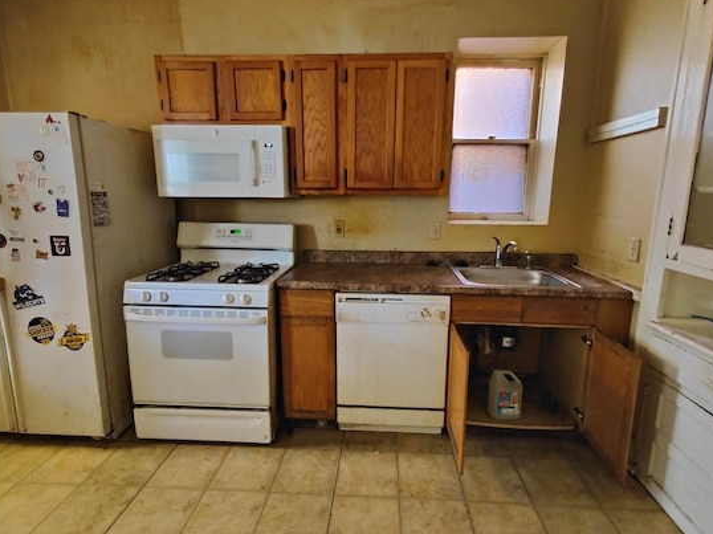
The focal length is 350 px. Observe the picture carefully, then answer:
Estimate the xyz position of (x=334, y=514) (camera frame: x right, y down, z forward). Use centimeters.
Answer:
(-9, 108, 156)

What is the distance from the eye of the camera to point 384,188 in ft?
7.11

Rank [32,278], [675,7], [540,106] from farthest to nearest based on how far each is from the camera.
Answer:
[540,106]
[32,278]
[675,7]

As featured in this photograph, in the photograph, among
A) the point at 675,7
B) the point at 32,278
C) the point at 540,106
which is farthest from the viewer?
the point at 540,106

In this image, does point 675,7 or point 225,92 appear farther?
point 225,92

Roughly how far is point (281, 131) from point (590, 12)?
2012 millimetres

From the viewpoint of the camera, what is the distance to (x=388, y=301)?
1.89m

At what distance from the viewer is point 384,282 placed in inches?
75.0

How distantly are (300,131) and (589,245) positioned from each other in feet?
6.46

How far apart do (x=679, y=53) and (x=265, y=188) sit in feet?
6.80

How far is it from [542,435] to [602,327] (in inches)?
29.4

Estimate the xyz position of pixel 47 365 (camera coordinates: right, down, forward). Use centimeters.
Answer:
(-165, 52, 195)

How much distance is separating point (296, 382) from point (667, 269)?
1.93 metres

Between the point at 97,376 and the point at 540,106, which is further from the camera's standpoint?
the point at 540,106

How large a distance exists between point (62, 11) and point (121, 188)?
1481 millimetres

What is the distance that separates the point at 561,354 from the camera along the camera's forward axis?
2.21 metres

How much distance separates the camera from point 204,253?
95.6 inches

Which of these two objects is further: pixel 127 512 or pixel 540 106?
pixel 540 106

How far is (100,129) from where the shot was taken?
1869 mm

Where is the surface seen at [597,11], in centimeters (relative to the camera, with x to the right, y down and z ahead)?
(147, -156, 203)

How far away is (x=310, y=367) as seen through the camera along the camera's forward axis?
2.02 meters

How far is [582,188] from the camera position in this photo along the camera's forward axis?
7.36 ft

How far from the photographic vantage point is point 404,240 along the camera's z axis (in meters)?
2.41
